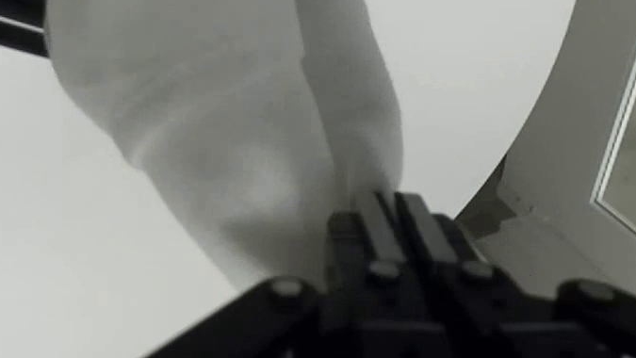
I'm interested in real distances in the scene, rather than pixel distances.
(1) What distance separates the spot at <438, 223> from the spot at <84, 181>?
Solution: approximately 56.2 centimetres
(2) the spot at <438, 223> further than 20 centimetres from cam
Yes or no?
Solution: no
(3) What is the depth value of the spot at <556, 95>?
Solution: approximately 189.1 centimetres
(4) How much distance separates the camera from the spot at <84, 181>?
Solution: approximately 65.7 centimetres
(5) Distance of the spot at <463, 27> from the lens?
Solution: approximately 75.0 centimetres
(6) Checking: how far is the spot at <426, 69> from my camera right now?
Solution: approximately 76.2 centimetres
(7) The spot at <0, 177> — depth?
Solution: approximately 61.4 centimetres
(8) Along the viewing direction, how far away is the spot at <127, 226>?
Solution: approximately 71.2 centimetres
